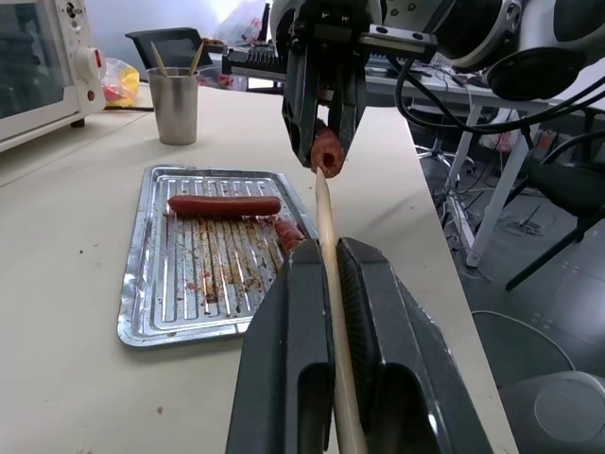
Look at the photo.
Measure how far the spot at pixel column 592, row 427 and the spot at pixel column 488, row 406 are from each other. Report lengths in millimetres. Straight line: 210 mm.
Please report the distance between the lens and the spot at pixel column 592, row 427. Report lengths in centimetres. It's roughly 31.5 cm from the lens.
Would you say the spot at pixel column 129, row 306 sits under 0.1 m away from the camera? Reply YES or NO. NO
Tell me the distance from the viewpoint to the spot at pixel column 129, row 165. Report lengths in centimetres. Looks like 42.1 cm.
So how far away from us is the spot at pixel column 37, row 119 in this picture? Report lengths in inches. That's 16.5 in.
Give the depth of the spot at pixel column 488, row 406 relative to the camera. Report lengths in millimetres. Looks like 191 mm.
